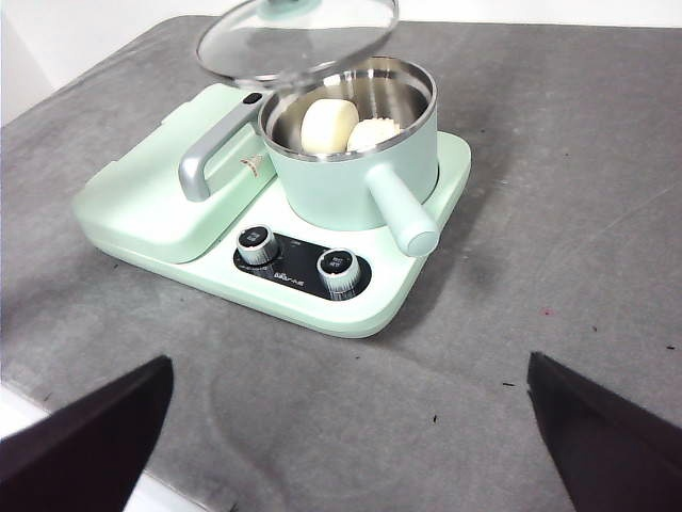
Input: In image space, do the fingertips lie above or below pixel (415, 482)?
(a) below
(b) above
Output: b
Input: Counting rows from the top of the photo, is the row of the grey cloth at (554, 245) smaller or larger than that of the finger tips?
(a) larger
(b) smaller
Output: b
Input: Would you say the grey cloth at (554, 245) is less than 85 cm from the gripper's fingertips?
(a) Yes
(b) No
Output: a
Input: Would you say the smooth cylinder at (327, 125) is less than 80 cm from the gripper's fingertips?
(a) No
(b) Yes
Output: b
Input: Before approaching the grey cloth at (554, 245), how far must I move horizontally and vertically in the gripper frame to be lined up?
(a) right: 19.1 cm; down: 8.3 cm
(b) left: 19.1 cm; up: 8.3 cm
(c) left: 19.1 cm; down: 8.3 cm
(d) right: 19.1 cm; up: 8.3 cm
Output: a
